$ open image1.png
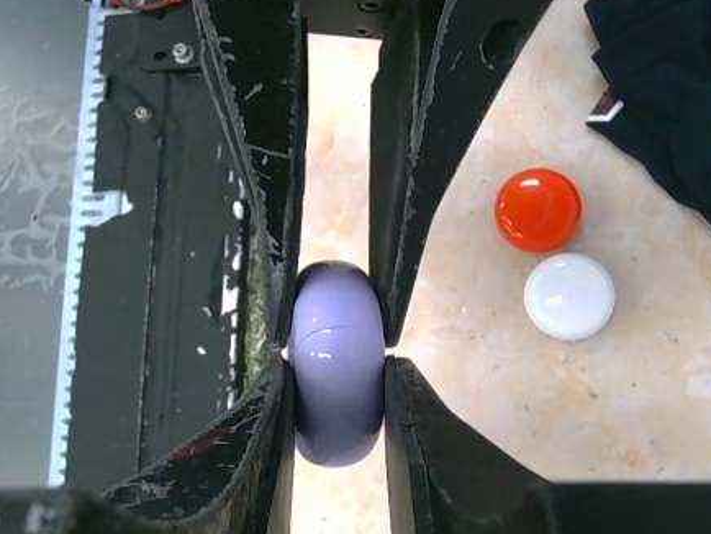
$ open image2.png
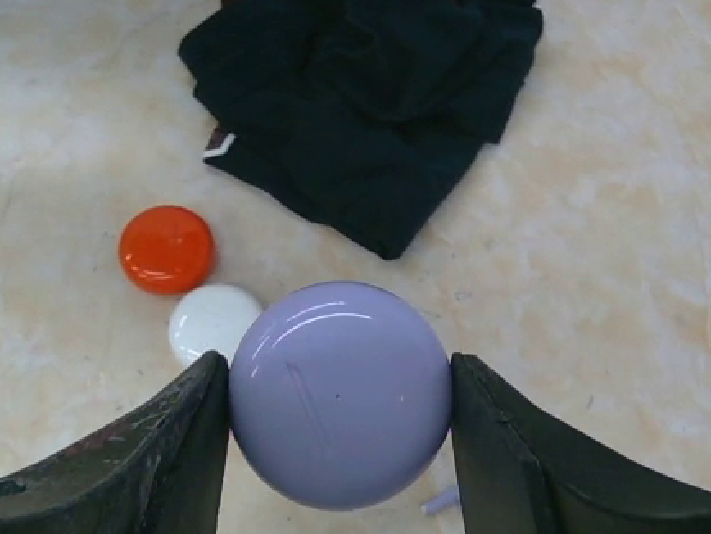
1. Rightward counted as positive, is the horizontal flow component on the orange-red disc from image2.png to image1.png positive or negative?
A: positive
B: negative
A
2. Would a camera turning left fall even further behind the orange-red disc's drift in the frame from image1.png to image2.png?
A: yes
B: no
B
